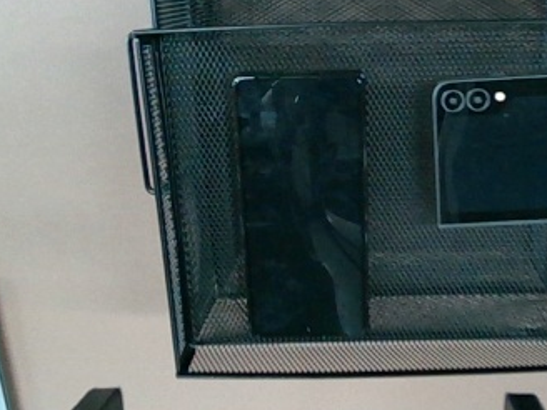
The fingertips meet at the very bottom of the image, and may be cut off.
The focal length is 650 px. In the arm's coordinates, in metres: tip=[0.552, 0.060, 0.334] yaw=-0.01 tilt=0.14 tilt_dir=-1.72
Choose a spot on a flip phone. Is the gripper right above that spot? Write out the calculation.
Flip phone: at (502, 150)
Spot straight below the gripper: (345, 192)
Error right in the image ≈ 0.086 m
Error up in the image ≈ 0.024 m
Image right, in the arm's axes = (cos(yaw), sin(yaw)) = (cos(-0.01), sin(-0.01)) = (1.000, -0.010)
Image up, in the arm's axes = (-sin(yaw), cos(yaw)) = (0.010, 1.000)
Move = error right × image right + error up × image up = 0.086 × (1.000, -0.010) + 0.024 × (0.010, 1.000) = (0.086, 0.023) m
New position = tip + move = (0.552, 0.060) + (0.086, 0.023) = (0.638, 0.083) m
Length of the move = √(0.086² + 0.023²) = 0.089 m
Lined up (within 0.02 m)? 0.089 ≥ 0.02, so no
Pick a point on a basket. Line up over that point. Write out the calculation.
Basket: at (377, 32)
Spot straight below the gripper: (345, 192)
Error right in the image ≈ 0.019 m
Error up in the image ≈ 0.086 m
Image right, in the arm's axes = (cos(yaw), sin(yaw)) = (cos(-0.01), sin(-0.01)) = (1.000, -0.010)
Image up, in the arm's axes = (-sin(yaw), cos(yaw)) = (0.010, 1.000)
Move = error right × image right + error up × image up = 0.019 × (1.000, -0.010) + 0.086 × (0.010, 1.000) = (0.020, 0.086) m
New position = tip + move = (0.552, 0.060) + (0.020, 0.086) = (0.572, 0.146) m
Length of the move = √(0.020² + 0.086²) = 0.088 m
Lined up already (within 0.02 m)? 0.088 ≥ 0.02, so no
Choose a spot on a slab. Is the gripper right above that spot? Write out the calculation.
Slab: at (301, 202)
Spot straight below the gripper: (345, 192)
Error right in the image ≈ -0.025 m
Error up in the image ≈ -0.005 m
Image right, in the arm's axes = (cos(yaw), sin(yaw)) = (cos(-0.01), sin(-0.01)) = (1.000, -0.010)
Image up, in the arm's axes = (-sin(yaw), cos(yaw)) = (0.010, 1.000)
Move = error right × image right + error up × image up = -0.025 × (1.000, -0.010) + (-0.005) × (0.010, 1.000) = (-0.025, -0.005) m
New position = tip + move = (0.552, 0.060) + (-0.025, -0.005) = (0.527, 0.055) m
Length of the move = √((-0.025)² + (-0.005)²) = 0.025 m
Lined up (within 0.02 m)? 0.025 ≥ 0.02, so no
